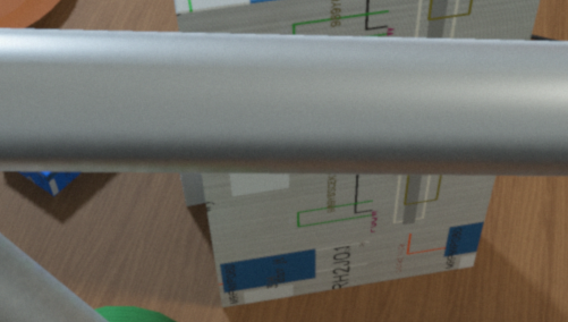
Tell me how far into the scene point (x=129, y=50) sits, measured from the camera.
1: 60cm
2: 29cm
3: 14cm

2: 29cm

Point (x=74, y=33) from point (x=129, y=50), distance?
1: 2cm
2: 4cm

1: 2cm

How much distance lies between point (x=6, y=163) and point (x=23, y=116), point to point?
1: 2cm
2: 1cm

1: 2cm

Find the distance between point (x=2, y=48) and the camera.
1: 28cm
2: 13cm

1: 28cm

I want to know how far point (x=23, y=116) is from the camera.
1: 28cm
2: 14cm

1: 28cm

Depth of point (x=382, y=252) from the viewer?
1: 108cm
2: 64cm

2: 64cm

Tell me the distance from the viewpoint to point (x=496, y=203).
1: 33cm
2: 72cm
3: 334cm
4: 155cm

2: 72cm

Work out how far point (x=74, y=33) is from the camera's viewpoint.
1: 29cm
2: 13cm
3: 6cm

1: 29cm

